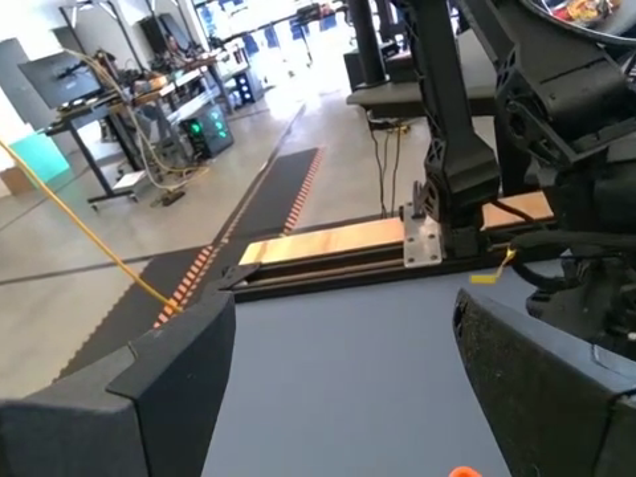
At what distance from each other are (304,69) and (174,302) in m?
4.041

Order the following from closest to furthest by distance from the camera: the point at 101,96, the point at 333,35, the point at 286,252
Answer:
the point at 286,252 → the point at 101,96 → the point at 333,35

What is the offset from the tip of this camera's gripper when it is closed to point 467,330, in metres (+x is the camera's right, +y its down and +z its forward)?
(0.027, 0.001, -0.010)

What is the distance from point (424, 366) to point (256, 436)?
0.636 feet

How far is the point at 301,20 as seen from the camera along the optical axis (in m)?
5.003

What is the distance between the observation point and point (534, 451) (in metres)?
0.076

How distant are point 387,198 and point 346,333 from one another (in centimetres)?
213.6

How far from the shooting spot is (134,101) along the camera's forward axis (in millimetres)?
4082

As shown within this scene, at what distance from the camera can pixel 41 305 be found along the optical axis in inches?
110.15

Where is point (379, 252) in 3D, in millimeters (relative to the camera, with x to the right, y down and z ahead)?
(92, 21, 647)

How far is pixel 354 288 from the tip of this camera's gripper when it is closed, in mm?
507

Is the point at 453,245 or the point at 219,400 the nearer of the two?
the point at 219,400

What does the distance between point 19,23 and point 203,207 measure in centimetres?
348.9

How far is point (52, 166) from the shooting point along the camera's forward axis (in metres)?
5.137

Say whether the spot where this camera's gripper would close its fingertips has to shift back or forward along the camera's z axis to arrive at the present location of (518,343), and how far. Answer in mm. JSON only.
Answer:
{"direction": "back", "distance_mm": 31}

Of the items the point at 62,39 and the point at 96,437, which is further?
the point at 62,39

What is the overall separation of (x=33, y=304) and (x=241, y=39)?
3790 mm

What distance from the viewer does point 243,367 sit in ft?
1.774

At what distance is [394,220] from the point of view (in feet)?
2.383

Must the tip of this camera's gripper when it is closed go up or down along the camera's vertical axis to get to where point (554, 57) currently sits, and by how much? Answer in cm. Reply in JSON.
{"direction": "up", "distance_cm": 15.1}

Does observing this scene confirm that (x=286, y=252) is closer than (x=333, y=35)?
Yes

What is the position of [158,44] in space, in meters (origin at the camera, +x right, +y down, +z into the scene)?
(-1.726, -2.095, 4.576)

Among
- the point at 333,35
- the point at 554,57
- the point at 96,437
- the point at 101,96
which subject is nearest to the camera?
the point at 96,437

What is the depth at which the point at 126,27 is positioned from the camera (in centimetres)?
437.5

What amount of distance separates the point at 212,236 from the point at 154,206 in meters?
1.206

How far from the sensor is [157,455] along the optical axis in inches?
2.56

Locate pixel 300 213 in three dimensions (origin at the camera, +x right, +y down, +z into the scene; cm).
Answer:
(-11.8, -15.8, 278.7)
